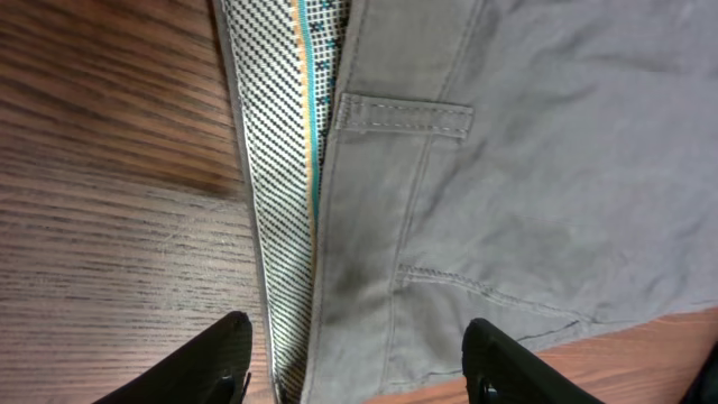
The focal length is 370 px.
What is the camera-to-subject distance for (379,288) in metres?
0.16

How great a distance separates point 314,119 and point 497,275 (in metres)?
0.12

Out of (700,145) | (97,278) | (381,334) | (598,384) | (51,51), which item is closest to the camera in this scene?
(51,51)

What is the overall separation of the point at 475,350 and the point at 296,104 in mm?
85

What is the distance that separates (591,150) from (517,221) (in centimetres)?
4.8

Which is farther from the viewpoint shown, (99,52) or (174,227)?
(174,227)

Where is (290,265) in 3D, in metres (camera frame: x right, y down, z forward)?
(-0.027, 0.024, 0.138)

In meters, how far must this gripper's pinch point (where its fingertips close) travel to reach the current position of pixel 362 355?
0.08

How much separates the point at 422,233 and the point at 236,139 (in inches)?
3.25

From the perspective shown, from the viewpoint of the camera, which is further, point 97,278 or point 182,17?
point 97,278

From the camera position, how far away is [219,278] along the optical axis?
130mm

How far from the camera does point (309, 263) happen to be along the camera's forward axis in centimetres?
14.0

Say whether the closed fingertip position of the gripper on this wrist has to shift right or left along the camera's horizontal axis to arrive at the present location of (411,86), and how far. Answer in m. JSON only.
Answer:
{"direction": "right", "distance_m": 0.018}

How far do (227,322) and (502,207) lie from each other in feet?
0.41

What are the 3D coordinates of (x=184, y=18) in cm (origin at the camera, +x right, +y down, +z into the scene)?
(-4.5, -4.8, 9.3)

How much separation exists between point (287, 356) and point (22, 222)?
4.13 inches

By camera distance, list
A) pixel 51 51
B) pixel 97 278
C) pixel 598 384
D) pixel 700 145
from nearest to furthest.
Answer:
pixel 51 51 < pixel 97 278 < pixel 700 145 < pixel 598 384

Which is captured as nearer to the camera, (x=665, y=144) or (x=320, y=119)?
(x=320, y=119)

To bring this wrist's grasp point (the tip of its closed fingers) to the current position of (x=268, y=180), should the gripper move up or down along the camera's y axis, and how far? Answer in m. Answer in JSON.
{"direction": "up", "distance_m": 0.041}

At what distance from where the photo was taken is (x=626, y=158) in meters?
0.18

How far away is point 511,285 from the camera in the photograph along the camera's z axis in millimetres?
188

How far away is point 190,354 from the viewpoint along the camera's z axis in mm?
69

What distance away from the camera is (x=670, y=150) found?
18.9 cm

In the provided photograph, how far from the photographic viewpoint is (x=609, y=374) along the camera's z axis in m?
0.29

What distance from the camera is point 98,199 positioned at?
0.10 meters

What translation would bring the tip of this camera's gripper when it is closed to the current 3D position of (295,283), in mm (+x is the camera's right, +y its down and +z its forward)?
(-24, -2, 48)

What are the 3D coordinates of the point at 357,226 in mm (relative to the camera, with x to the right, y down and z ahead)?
(-1, 9, 139)
